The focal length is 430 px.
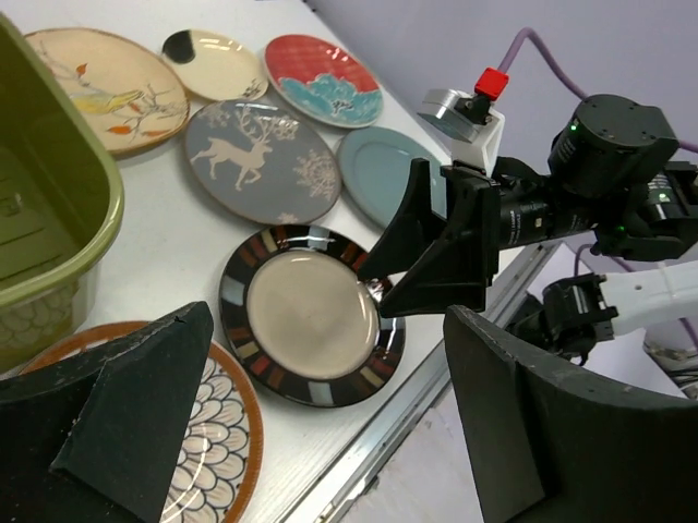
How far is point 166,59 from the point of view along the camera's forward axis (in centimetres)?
59.2

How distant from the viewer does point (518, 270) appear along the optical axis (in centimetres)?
72.1

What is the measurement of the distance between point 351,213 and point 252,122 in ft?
0.623

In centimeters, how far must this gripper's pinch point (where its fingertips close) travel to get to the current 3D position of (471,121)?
22.7

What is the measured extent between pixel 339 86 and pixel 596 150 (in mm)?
537

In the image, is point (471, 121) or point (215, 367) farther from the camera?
point (215, 367)

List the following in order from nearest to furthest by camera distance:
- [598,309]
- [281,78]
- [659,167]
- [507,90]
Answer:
1. [659,167]
2. [598,309]
3. [281,78]
4. [507,90]

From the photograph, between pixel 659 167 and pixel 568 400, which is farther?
pixel 659 167

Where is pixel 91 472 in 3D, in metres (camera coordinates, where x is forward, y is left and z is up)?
(0.081, 0.048, -0.040)

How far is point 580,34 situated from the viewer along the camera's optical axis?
0.641 m

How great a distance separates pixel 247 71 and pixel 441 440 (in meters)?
0.589

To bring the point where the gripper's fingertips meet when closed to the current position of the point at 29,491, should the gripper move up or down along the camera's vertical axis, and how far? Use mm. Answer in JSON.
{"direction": "down", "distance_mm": 20}

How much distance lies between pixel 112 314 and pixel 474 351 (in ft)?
1.267

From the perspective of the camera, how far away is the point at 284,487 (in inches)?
15.59

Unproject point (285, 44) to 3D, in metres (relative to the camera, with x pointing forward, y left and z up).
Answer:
(0.715, 0.094, 0.373)

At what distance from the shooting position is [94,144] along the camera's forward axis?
30.1 centimetres

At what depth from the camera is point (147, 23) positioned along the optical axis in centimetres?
62.5

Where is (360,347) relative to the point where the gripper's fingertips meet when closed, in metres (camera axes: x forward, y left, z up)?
(0.348, -0.028, -0.078)

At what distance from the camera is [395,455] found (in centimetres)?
45.7

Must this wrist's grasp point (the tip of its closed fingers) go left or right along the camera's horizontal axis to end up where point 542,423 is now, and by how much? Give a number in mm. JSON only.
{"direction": "right", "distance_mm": 41}

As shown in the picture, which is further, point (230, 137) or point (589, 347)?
point (230, 137)

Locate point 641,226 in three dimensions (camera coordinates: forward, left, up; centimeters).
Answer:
(33.6, -23.9, 3.1)

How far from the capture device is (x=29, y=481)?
6.7 cm

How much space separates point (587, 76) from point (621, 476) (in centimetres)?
77.5

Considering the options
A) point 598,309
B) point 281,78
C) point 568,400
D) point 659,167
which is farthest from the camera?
point 281,78

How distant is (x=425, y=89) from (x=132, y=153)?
0.572 metres

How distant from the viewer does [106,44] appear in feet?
1.790
